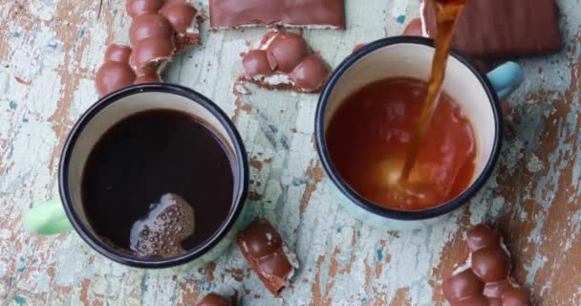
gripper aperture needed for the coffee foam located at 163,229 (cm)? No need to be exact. Around 2cm, I'd say.
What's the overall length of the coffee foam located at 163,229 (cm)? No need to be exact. That's around 3cm.
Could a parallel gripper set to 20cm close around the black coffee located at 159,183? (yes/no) Yes
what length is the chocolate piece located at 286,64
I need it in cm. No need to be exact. I'd say 4cm.
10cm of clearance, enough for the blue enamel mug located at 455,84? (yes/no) Yes
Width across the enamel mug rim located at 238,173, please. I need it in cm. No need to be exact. Just about 8cm.
